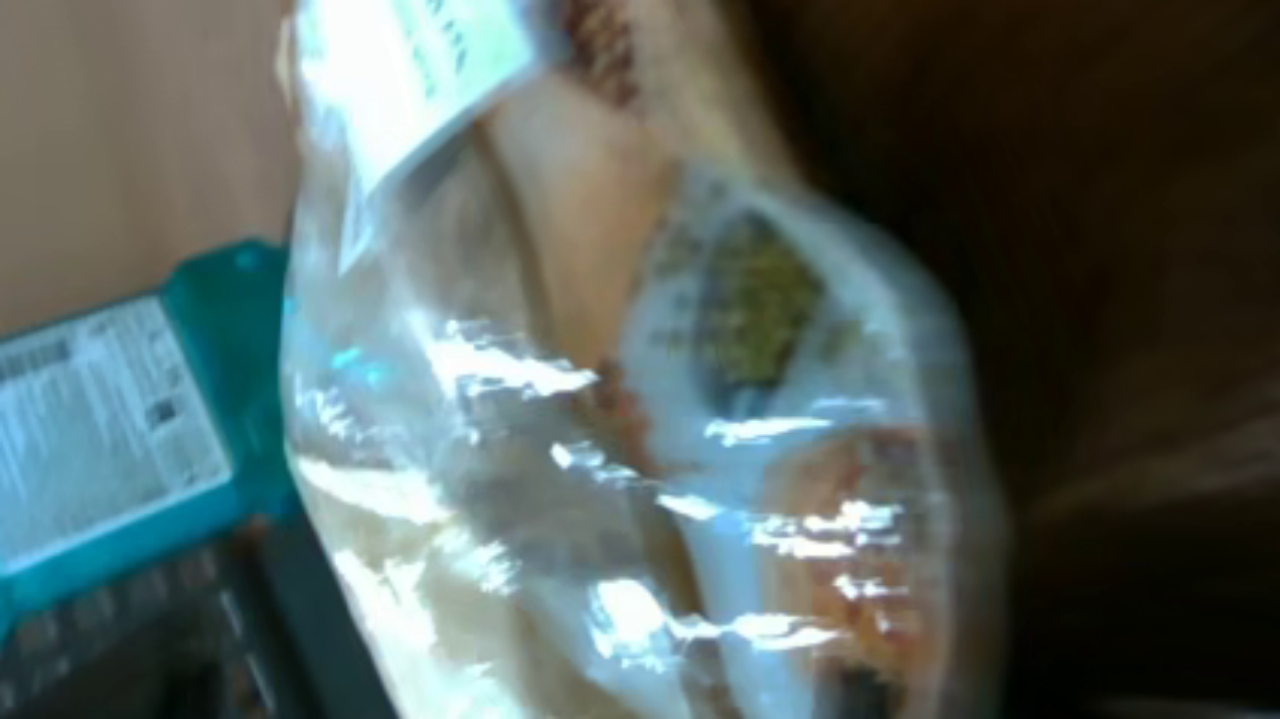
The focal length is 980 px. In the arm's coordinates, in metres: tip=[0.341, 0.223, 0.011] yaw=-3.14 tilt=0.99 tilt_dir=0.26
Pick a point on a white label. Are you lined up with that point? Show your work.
White label: at (83, 436)
Spot straight below the gripper: (611, 610)
Offset right in the picture ≈ -0.150 m
Offset up in the picture ≈ -0.082 m (measured parallel to the ground, though from here the point appears above the landing spot)
Picture right, in the arm's axes = (cos(yaw), sin(yaw)) = (cos(-3.14), sin(-3.14)) = (-1.000, -0.002)
Picture up, in the arm's axes = (-sin(yaw), cos(yaw)) = (0.002, -1.000)
Move = offset right × picture right + offset up × picture up = -0.150 × (-1.000, -0.002) + (-0.082) × (0.002, -1.000) = (0.150, 0.082) m
Target = tip + move = (0.341, 0.223) + (0.150, 0.082) = (0.491, 0.305) m
Length of the move = √(0.150² + 0.082²) = 0.171 m
Lined up (within 0.02 m)? 0.171 ≥ 0.02, so no
